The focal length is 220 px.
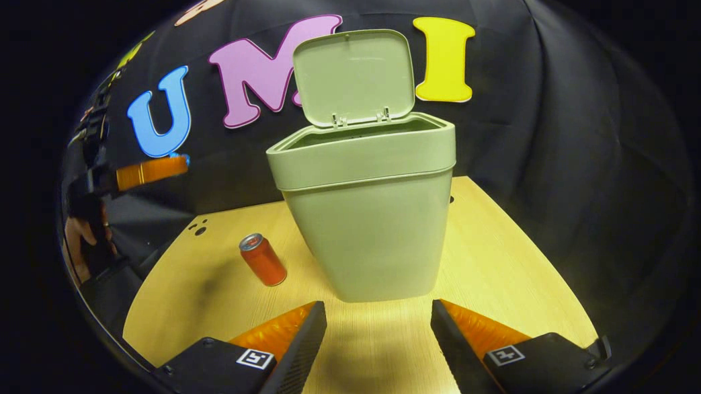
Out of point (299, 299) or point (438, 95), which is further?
point (438, 95)

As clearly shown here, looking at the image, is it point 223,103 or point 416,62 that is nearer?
point 416,62

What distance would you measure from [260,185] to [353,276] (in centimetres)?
51.8

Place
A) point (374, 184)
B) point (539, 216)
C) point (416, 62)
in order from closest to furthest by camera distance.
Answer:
point (374, 184)
point (416, 62)
point (539, 216)

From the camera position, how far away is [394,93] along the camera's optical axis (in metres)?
0.307

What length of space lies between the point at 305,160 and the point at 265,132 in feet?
1.375

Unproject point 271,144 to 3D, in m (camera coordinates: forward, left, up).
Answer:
(0.548, 0.217, 0.166)

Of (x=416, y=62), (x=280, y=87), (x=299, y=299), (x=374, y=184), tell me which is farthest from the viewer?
(x=280, y=87)

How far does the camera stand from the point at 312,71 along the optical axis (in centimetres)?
29.7

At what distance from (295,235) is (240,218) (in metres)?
0.281

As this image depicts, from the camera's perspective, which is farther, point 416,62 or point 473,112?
point 473,112

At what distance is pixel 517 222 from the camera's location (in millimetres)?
580

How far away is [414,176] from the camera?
0.184m

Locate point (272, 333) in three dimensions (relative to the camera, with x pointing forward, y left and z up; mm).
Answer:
(90, 46, -83)

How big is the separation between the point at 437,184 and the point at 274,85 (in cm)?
46.8

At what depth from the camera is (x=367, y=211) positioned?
0.685ft

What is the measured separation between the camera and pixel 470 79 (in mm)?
396

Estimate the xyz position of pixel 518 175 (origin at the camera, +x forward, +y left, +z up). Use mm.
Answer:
(538, -536, 95)

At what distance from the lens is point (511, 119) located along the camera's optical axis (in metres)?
0.444

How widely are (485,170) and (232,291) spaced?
2.579ft

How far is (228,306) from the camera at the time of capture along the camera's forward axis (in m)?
0.347

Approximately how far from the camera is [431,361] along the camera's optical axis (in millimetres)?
190

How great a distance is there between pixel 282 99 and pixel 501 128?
58.9 cm
